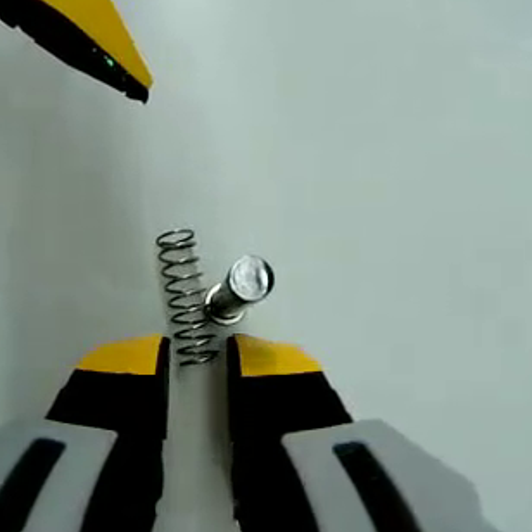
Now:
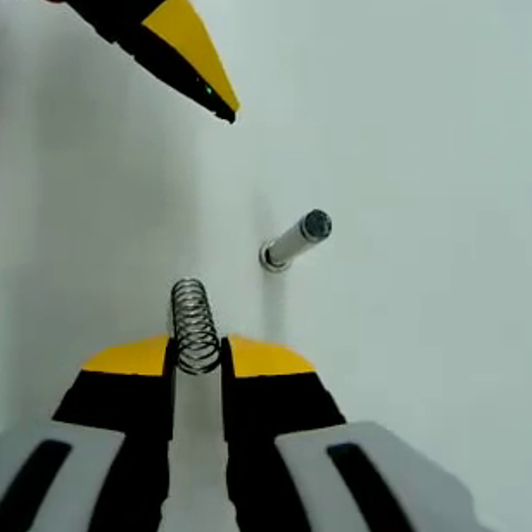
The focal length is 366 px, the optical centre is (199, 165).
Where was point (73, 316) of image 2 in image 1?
[0, 348]
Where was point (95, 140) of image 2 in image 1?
[29, 153]
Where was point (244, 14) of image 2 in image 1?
[200, 13]
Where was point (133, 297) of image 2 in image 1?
[63, 330]
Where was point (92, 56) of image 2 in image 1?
[34, 64]
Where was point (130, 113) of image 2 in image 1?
[68, 122]
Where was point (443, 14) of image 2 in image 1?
[425, 6]
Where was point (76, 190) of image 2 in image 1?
[7, 208]
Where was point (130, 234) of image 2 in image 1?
[60, 257]
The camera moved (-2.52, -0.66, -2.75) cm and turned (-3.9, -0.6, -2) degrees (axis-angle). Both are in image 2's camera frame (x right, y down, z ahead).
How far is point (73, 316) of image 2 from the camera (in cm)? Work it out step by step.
Same point in image 1: (0, 348)
Lens distortion: too large to triangulate
Depth by eye ≈ 15.8 cm
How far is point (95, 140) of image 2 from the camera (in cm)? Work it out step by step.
Same point in image 1: (29, 153)
Lens distortion: too large to triangulate
Depth by eye ≈ 19.7 cm
